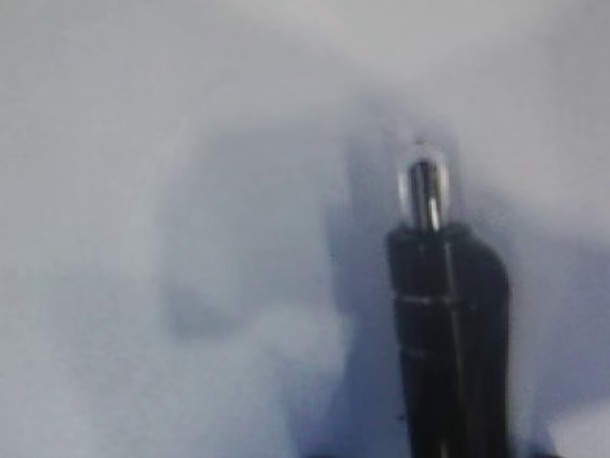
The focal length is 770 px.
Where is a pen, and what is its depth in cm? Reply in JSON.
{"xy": [449, 280], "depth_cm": 9.9}
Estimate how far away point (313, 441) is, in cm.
11.5
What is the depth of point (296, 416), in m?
0.114
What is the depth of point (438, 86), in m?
0.099
